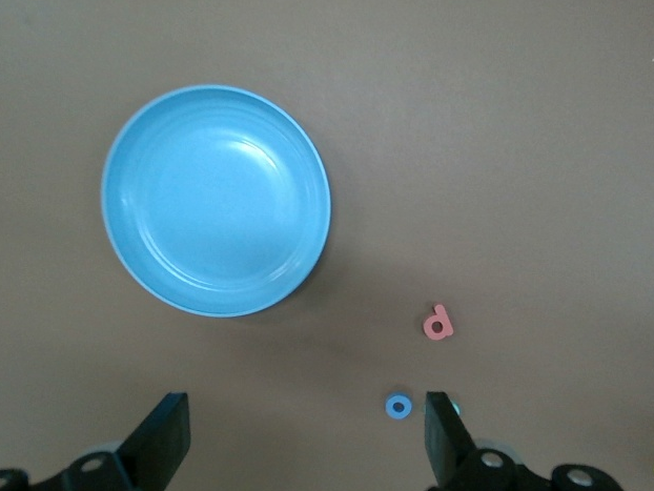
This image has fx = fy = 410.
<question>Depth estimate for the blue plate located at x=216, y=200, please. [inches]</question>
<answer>About 14.6 inches from the camera.</answer>
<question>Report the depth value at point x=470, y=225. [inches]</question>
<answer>About 14.4 inches from the camera.</answer>
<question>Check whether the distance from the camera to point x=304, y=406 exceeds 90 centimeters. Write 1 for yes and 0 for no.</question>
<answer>0</answer>
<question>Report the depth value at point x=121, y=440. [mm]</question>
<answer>Depth: 419 millimeters.</answer>
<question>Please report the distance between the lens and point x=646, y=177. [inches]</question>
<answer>Its depth is about 13.9 inches.</answer>
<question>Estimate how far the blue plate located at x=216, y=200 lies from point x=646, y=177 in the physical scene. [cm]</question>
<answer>Looks like 38.3 centimeters.</answer>
